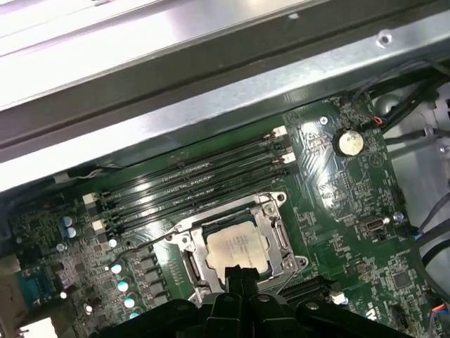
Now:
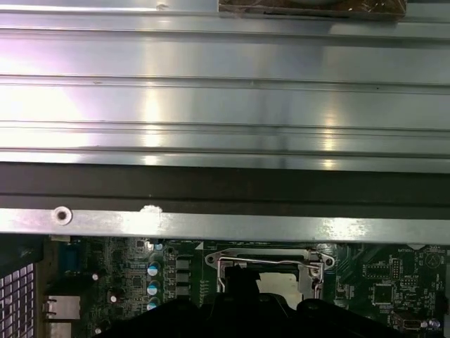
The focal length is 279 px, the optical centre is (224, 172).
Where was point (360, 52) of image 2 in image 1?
out of view
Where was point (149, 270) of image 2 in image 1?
[113, 268]
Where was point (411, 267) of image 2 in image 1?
[359, 173]
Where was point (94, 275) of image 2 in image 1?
[62, 294]
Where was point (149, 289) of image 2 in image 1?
[120, 286]
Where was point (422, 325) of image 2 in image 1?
[384, 222]
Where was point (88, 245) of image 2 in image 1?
[48, 268]
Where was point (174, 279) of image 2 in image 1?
[142, 268]
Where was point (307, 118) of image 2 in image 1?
hidden
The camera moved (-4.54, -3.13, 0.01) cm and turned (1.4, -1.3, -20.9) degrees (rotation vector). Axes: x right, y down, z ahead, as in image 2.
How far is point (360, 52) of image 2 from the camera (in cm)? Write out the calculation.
Same point in image 1: out of view, so can't triangulate
Depth by eye ≈ 24.2 cm
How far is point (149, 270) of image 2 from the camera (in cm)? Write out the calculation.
Same point in image 1: (113, 268)
Lens distortion: small
With the camera's turn undone = (113, 268) rotated by (-1.4, 1.3, 20.9) degrees = (91, 230)
Parallax in x = 91 - 149 = -58 px
Pixels from centre = 91 - 224 = -133 px
Depth = (focal length · move right - pixels from centre · move ahead) / parallax = (279 · (-4.54) - (-133) · 0.01) / (-58) = (-1266.66 - (-1.33)) / (-58) = -1265.33 / (-58) = 21.8 cm
